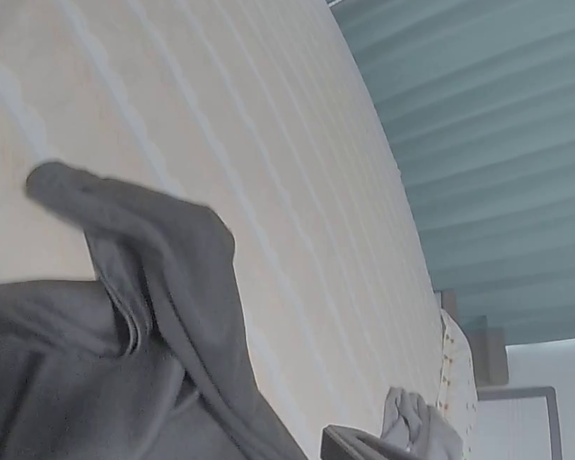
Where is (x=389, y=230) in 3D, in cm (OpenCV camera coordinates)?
(23.2, -0.1, 86.4)

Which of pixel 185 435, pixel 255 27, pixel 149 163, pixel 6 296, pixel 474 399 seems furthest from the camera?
pixel 474 399

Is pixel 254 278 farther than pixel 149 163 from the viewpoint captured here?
Yes

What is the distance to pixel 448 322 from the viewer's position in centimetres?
143.7

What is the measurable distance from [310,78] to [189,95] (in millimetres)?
373

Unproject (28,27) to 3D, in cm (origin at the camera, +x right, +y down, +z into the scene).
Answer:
(-14.3, -12.8, 16.7)

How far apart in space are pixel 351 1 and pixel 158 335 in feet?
4.706

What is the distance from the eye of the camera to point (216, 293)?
19.5 centimetres

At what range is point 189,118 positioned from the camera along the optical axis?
28.6cm

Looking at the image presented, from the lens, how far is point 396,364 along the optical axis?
0.715 meters

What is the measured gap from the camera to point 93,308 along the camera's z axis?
0.167 m

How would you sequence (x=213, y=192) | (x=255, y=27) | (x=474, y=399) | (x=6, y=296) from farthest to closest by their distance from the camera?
(x=474, y=399)
(x=255, y=27)
(x=213, y=192)
(x=6, y=296)

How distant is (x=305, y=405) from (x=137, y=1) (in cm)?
40.8

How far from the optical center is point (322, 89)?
664 mm

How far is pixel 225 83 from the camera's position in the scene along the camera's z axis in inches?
13.97

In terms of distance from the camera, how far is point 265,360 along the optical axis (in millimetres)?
306

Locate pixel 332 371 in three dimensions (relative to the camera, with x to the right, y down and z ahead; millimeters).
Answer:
(59, 164, 428)

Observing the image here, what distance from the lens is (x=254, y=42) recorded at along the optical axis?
45.3cm

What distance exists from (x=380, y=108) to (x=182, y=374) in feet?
4.697

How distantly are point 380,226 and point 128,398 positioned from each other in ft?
2.258

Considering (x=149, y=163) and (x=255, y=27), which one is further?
(x=255, y=27)

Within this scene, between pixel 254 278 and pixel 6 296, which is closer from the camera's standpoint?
pixel 6 296

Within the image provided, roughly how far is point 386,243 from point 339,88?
13.25 inches
